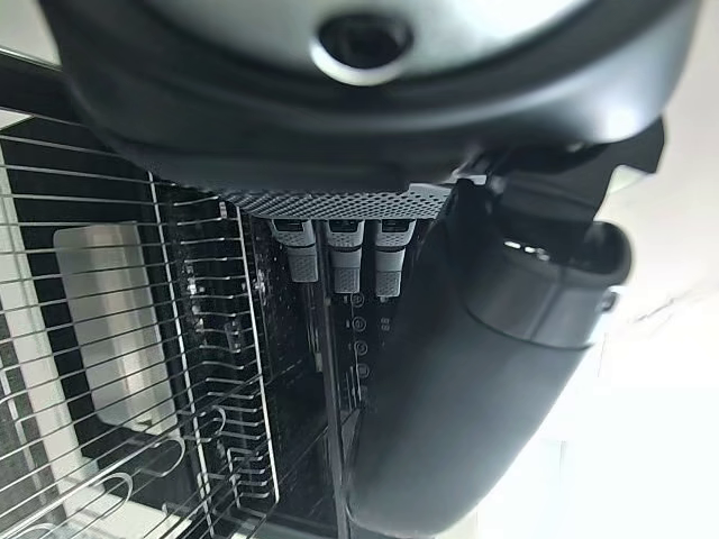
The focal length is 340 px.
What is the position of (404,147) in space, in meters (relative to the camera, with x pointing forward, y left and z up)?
(0.058, -0.005, 0.023)

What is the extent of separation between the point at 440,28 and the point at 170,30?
3.6 cm

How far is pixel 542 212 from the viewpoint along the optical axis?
6.1 centimetres

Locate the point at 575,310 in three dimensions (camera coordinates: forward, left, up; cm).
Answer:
(6.3, -3.7, -0.5)

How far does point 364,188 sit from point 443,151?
0.056ft

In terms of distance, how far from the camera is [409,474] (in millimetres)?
88

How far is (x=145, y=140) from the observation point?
0.06 m

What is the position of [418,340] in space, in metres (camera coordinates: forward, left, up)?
(0.080, -0.010, -0.014)

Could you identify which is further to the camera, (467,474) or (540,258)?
(467,474)

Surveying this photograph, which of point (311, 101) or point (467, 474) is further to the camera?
point (467, 474)

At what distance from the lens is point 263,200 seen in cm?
9.9

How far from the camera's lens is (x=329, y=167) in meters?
0.06

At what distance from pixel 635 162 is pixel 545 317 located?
0.100 ft

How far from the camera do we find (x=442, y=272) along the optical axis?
2.91 inches

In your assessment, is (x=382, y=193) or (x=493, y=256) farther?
(x=382, y=193)

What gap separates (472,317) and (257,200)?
0.07 meters

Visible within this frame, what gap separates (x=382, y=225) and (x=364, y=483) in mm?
98

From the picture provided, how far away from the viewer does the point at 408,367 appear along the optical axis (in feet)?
0.27

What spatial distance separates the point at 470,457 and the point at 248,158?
0.08 metres

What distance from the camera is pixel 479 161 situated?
0.06 m

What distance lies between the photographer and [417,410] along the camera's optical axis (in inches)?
3.27
